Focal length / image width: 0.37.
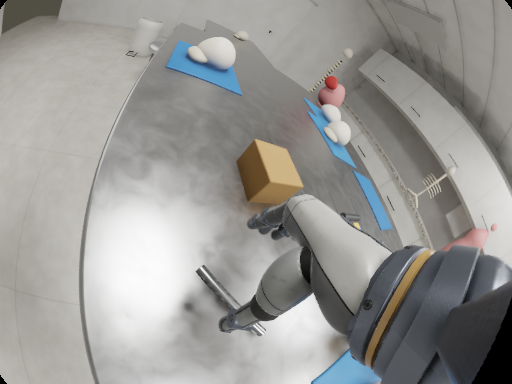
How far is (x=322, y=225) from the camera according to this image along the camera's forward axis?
0.096 metres

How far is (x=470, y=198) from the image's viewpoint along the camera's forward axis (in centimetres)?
149.5

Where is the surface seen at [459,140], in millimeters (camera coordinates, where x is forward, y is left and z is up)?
(1661, -3217, 814)

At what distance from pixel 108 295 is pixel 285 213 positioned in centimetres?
21.1

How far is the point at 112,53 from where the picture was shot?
4.880 ft

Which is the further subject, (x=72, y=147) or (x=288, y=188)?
(x=72, y=147)

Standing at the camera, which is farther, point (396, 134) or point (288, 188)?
point (396, 134)

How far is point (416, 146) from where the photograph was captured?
3.019 meters

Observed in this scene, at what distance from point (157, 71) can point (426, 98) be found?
3954 millimetres

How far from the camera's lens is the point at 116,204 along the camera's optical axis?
20.5 centimetres

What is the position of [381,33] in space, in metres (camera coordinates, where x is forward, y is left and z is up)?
(2.805, -3.151, 3.979)

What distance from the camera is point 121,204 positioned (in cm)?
20.9

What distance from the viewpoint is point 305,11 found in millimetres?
2453

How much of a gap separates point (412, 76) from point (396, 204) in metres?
2.545

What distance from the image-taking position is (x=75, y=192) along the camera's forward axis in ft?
2.490

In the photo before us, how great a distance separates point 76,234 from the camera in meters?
0.673

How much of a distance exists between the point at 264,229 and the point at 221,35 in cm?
202.8

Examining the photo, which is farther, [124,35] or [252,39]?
[252,39]

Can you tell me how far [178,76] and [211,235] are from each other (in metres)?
0.469

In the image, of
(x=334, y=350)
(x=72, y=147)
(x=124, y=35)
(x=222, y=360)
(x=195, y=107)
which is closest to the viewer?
(x=222, y=360)

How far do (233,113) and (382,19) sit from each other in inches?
200.60

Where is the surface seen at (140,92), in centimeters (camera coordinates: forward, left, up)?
(33.1, 26.0, 22.4)

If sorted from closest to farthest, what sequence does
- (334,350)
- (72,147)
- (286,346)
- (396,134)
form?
(286,346)
(334,350)
(72,147)
(396,134)
